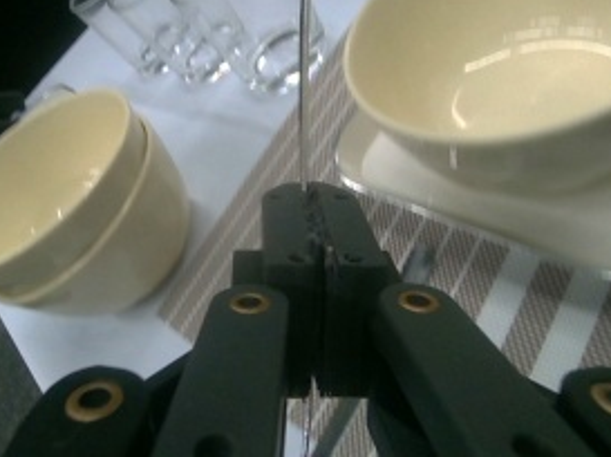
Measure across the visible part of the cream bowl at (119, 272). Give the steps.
Physical size ≈ 9.3 cm
Edges: (52, 311), (178, 174)
Size in the image = √((178 − 52)² + (311 − 174)²) = 186 px
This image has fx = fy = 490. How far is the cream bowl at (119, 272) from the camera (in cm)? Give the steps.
Depth = focal length × physical size / size in the image = 490 × 9.3 / 186 = 24.5 cm
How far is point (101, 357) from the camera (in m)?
0.271
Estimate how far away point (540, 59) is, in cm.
21.2
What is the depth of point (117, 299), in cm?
25.0
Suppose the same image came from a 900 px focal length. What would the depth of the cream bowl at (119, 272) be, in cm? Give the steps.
Depth = focal length × physical size / size in the image = 900 × 9.3 / 186 = 45.0 cm
